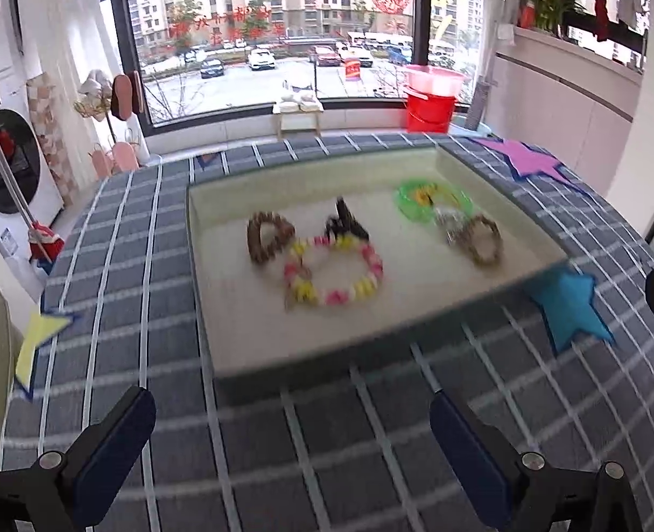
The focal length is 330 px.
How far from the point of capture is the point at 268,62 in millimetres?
1692

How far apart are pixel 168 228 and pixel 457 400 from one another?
289 mm

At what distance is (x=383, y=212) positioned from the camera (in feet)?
1.006

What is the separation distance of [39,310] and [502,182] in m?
0.529

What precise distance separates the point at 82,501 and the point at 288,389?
0.454 ft

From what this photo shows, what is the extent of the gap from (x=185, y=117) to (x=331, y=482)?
209.7 centimetres

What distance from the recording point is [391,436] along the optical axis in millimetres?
159

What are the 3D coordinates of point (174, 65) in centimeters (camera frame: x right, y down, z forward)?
(-84.7, -120.5, 154.3)

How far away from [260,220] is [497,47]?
2.254 metres

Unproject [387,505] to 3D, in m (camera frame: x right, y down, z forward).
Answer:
(0.033, 0.116, 0.131)

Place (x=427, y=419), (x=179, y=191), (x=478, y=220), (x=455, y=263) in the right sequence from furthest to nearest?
(x=179, y=191) → (x=478, y=220) → (x=455, y=263) → (x=427, y=419)

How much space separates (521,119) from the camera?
1.635 metres

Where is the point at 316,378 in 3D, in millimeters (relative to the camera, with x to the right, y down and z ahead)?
(-5, 63, 180)

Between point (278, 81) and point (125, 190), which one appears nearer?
point (125, 190)

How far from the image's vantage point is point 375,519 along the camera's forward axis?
0.411 ft

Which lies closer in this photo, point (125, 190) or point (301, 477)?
point (301, 477)

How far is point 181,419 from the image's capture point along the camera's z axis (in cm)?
16.0

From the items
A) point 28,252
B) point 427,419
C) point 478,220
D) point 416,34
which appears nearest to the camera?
point 427,419

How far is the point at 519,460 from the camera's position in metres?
0.063

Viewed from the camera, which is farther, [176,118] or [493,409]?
[176,118]

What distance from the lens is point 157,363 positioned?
18.7 centimetres

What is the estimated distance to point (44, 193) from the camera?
118.1 cm

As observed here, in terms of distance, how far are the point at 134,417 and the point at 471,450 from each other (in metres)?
0.099
